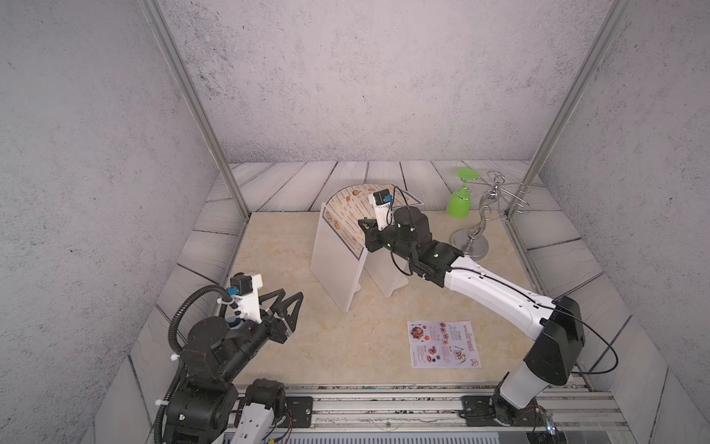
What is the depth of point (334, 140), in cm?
101.3
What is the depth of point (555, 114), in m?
0.929
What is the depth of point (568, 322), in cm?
47.7
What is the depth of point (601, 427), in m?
0.721
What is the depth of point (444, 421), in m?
0.736
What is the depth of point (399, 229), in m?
0.577
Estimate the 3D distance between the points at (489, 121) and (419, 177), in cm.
31.4
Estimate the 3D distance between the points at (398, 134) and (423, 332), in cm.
68.3
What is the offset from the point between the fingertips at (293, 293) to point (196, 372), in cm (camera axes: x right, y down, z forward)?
-10.0, 7.8, -18.9
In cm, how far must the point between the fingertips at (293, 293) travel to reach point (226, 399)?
22.9
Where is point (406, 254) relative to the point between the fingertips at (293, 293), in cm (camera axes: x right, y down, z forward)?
24.7, -8.5, -0.2
